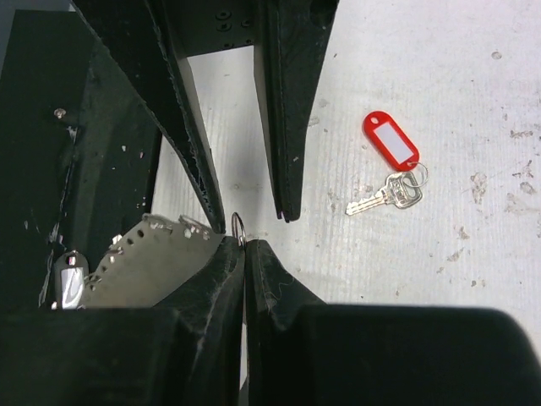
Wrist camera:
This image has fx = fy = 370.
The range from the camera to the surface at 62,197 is 26 centimeters.
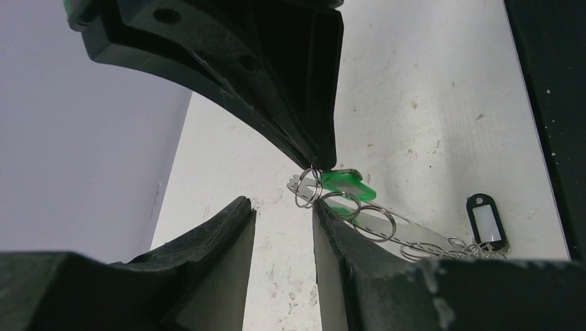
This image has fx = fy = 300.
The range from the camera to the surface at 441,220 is 27 centimeters.
